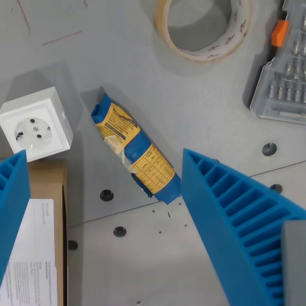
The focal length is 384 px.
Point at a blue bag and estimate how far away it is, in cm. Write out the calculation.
Location: (135, 149)
Edge pixels: (99, 103), (174, 199)
Size in the image = sqrt((174 - 99)^2 + (199 - 103)^2) = 122 px
True size ≈ 14.9 cm
Distance = focal length * true size / size in the image = 384 * 14.9 / 122 = 46.9 cm
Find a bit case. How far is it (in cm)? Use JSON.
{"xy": [283, 69], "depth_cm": 41.8}
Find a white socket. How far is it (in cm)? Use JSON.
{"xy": [35, 126], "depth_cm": 42.3}
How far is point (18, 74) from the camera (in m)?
0.430
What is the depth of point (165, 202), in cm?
47.2
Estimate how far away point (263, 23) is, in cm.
41.5
